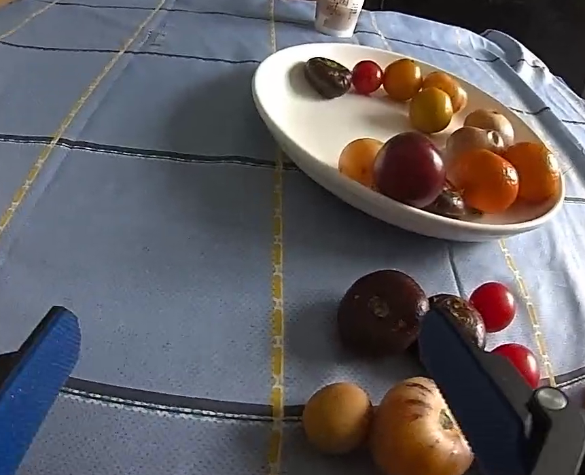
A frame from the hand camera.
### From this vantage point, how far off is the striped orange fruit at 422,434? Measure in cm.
Approximately 13.4 cm.

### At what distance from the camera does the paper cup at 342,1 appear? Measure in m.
Approximately 0.460 m.

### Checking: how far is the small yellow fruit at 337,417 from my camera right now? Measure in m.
Approximately 0.146 m.

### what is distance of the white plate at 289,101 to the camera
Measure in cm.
Approximately 31.6 cm.

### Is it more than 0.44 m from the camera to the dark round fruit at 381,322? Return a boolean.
False

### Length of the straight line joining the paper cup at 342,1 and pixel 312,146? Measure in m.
Approximately 0.289 m.

